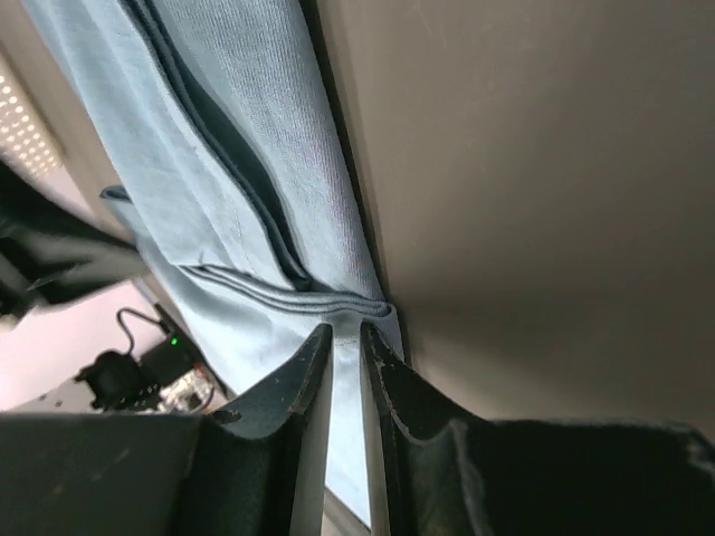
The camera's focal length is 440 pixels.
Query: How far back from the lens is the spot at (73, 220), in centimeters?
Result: 28.7 centimeters.
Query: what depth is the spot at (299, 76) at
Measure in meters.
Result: 0.100 meters.
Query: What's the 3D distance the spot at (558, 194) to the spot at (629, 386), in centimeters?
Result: 4.3 centimeters.
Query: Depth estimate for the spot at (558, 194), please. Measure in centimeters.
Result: 7.6 centimeters.
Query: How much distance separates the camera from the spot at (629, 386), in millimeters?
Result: 87 millimeters.
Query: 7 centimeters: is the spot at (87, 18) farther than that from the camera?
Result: Yep.
